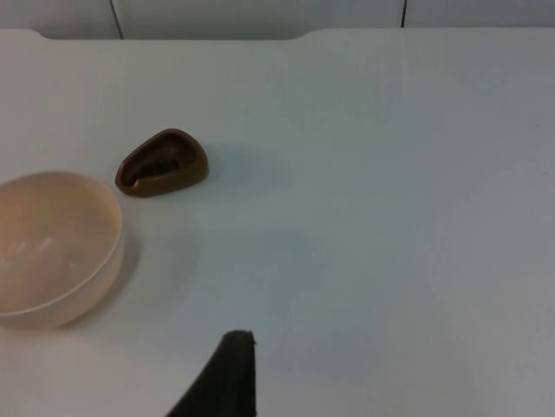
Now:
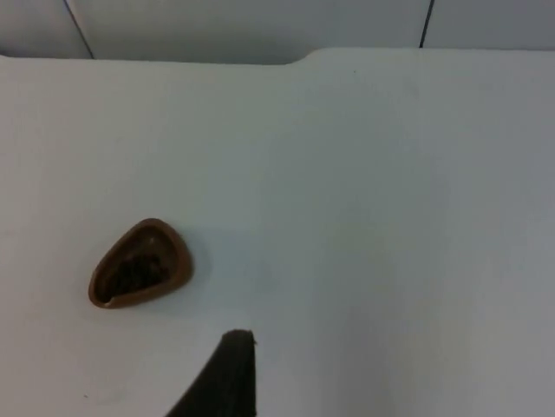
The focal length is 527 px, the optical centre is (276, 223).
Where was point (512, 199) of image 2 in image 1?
[487, 118]
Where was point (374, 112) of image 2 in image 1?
[364, 67]
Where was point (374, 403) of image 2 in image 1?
[372, 257]
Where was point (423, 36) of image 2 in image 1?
[403, 18]
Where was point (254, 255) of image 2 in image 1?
[262, 161]
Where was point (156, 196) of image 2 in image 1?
[176, 125]
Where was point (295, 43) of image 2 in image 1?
[296, 28]
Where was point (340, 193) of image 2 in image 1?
[337, 118]
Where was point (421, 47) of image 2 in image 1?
[402, 26]
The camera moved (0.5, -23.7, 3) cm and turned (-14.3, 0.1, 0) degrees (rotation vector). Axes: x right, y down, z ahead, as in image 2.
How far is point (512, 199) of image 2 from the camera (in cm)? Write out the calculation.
Match in image 1: (487, 118)
Lens distortion: small
Corrected for the turn = (487, 118) rotated by (14.3, -0.1, 0) degrees = (504, -29)
Shift in y = -29 − 199 = -228 px
Pixels from centre = -29 − 223 = -252 px
Depth = (focal length × move down − pixels from centre × move ahead) ÷ shift = (527 × (-23.7) − (-252) × 3) ÷ (-228) = (-12489.9 − (-756)) ÷ (-228) = -11733.9 ÷ (-228) = 51.5 cm
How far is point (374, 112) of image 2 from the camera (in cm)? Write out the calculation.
Match in image 1: (364, 67)
Lens distortion: small
Corrected for the turn = (364, 67) rotated by (14.3, -0.1, 0) degrees = (373, -91)
Shift in y = -91 − 112 = -203 px
Pixels from centre = -91 − 223 = -314 px
Depth = (focal length × move down − pixels from centre × move ahead) ÷ shift = (527 × (-23.7) − (-314) × 3) ÷ (-203) = (-12489.9 − (-942)) ÷ (-203) = -11547.9 ÷ (-203) = 56.9 cm
